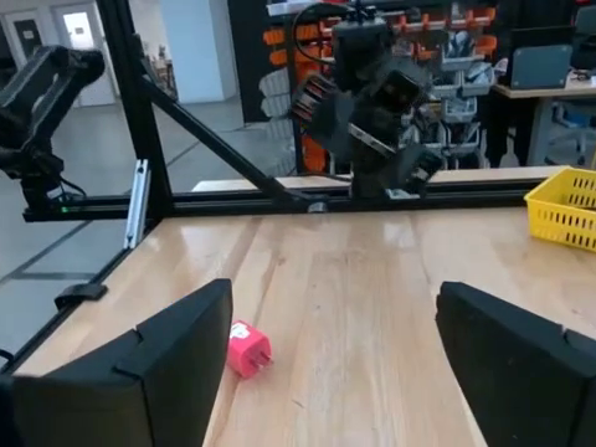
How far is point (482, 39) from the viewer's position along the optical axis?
1.99 meters

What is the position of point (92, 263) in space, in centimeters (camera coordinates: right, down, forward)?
(-122.1, 24.0, 234.9)

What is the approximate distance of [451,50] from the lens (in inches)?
78.80

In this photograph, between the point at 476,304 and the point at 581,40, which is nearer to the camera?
the point at 476,304

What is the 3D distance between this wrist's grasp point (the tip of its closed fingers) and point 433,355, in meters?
0.29

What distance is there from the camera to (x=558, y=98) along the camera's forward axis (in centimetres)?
204.2

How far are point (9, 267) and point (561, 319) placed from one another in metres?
2.88

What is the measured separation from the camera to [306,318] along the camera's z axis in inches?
16.69

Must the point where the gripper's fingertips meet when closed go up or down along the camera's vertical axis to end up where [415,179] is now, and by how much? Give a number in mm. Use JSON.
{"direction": "up", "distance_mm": 70}

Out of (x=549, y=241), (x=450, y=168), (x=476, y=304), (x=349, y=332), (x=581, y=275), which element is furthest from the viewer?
(x=450, y=168)

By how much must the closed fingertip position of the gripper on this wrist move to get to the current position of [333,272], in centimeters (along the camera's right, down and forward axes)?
(3.5, 4.2, 39.3)

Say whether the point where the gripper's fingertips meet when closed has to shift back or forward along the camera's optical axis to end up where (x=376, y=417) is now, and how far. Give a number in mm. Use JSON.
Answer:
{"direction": "forward", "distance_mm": 198}

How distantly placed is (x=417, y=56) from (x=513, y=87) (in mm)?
492

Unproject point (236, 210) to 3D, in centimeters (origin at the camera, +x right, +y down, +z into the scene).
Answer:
(-10.6, -2.2, 68.8)

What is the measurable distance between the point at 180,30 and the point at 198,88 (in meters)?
0.68

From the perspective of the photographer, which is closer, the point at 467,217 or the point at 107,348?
the point at 107,348

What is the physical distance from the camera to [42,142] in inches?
26.63

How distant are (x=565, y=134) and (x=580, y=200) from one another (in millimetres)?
3324

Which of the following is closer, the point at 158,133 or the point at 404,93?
the point at 404,93

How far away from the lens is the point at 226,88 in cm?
494.0

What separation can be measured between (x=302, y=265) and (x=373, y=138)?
18.8cm

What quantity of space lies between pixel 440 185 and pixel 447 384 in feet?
1.40

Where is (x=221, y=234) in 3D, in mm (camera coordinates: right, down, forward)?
(-121, 17, 631)

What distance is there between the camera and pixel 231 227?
2.124 ft

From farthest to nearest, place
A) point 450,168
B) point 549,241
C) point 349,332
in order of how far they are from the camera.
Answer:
1. point 450,168
2. point 549,241
3. point 349,332

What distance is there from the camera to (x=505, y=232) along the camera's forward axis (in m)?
0.55

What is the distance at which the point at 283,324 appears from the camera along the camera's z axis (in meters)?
0.42
